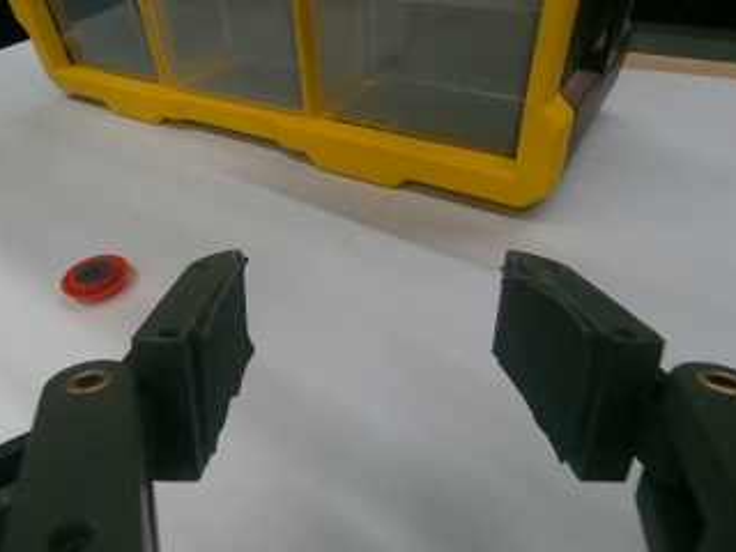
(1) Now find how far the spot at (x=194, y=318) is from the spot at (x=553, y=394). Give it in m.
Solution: Close to 0.062 m.
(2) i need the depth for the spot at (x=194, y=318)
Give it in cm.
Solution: I'd say 7.5 cm.
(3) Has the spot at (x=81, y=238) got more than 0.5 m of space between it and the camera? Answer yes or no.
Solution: no
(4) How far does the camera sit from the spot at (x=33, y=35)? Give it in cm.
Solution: Around 36.5 cm.
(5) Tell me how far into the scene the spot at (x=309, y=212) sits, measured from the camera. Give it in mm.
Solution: That's 259 mm.
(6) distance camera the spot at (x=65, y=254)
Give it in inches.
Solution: Somewhere near 9.4 in.
